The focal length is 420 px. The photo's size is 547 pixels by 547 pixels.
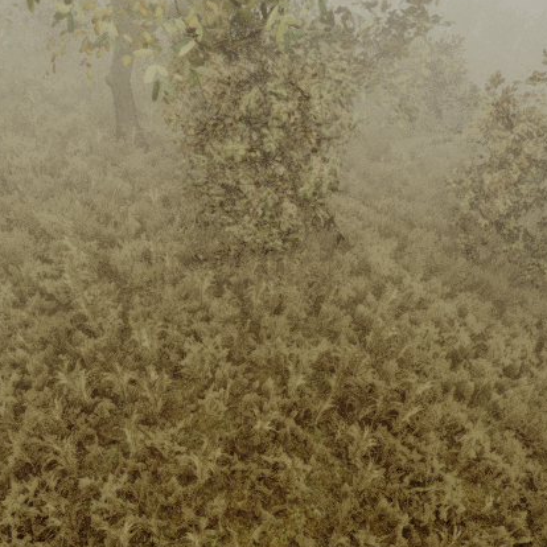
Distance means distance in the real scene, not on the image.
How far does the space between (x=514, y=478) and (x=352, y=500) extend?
2.03m

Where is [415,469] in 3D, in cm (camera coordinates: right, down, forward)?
(173, 238, 500)

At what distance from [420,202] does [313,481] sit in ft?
22.4

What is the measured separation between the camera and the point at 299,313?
6.52m

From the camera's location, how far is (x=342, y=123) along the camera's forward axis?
5.70 m

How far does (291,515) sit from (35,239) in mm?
5764

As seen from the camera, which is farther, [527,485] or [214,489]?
[527,485]

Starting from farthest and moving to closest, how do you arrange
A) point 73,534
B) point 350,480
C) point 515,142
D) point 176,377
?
point 515,142
point 176,377
point 350,480
point 73,534

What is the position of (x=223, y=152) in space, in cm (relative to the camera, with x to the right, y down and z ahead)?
(-57, -141, 501)

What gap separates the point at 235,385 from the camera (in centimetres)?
585

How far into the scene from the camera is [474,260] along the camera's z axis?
8.25 m

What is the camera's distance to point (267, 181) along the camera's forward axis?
580 cm

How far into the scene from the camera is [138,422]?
5.24 metres

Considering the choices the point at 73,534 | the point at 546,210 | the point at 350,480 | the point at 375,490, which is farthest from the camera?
the point at 546,210

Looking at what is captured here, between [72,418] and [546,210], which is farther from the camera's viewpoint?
[546,210]

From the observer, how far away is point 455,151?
11138 mm

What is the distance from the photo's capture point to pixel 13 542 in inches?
149

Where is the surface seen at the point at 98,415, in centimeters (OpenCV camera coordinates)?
(-219, 180, 536)

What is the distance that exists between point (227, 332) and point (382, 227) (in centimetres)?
429

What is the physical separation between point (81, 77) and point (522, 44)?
68.6ft

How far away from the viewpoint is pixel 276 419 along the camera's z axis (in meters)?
5.44

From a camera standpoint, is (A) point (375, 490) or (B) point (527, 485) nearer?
(A) point (375, 490)
